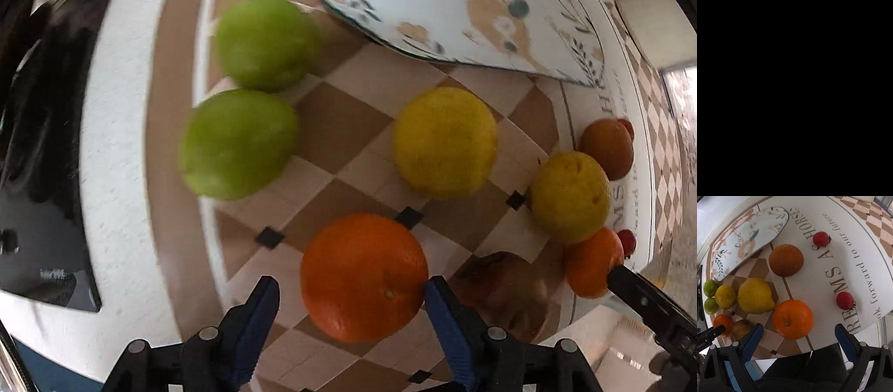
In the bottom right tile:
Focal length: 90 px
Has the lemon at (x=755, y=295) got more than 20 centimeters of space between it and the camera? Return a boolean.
false
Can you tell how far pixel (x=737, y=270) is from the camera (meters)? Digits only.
0.21
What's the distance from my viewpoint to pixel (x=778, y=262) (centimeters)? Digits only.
12
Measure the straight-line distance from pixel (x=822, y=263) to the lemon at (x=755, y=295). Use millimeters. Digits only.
125
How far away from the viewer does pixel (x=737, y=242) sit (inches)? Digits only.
8
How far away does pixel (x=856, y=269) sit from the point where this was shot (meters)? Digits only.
0.14
